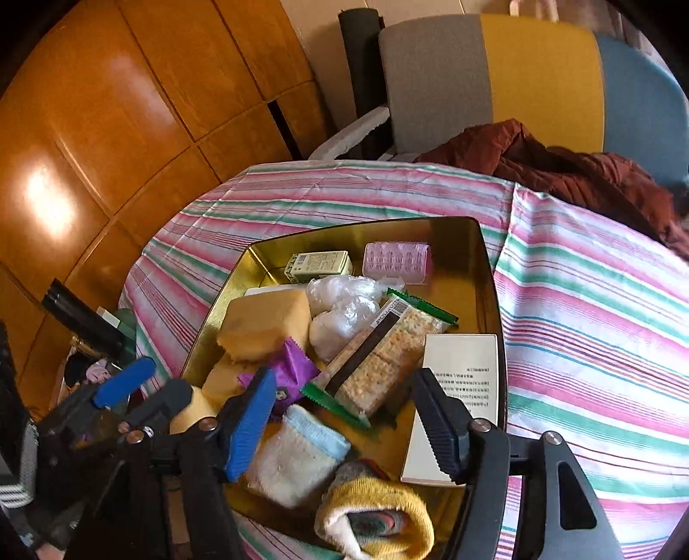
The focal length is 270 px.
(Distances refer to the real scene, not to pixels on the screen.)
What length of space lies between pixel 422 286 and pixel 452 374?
0.117 metres

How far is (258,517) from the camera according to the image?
16.3 cm

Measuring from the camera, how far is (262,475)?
147mm

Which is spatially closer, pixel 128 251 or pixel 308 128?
pixel 128 251

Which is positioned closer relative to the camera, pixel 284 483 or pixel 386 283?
pixel 284 483

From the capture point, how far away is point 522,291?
22.6 centimetres

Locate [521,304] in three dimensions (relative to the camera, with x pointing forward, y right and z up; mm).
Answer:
(219, 176, -2)

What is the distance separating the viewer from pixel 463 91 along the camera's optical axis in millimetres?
568

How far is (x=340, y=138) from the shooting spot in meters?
0.668

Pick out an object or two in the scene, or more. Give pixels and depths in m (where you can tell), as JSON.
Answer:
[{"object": "snack pouch", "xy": [293, 366], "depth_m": 0.198}, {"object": "cracker packet", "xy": [383, 358], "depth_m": 0.184}, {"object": "tray", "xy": [488, 276], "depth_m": 0.187}, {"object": "table", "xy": [603, 328]}, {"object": "box", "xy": [461, 388], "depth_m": 0.140}, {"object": "roller", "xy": [395, 262], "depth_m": 0.248}]

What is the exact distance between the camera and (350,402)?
17.3 centimetres

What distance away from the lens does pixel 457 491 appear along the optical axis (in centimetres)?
14.4

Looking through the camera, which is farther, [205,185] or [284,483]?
[205,185]

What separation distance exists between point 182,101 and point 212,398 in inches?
38.87

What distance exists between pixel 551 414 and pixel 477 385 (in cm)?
9.6

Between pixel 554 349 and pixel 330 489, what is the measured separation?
0.693 feet

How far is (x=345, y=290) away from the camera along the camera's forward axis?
23.9 cm

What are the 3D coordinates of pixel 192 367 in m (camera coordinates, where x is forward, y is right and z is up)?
(0.238, -0.157, -0.068)
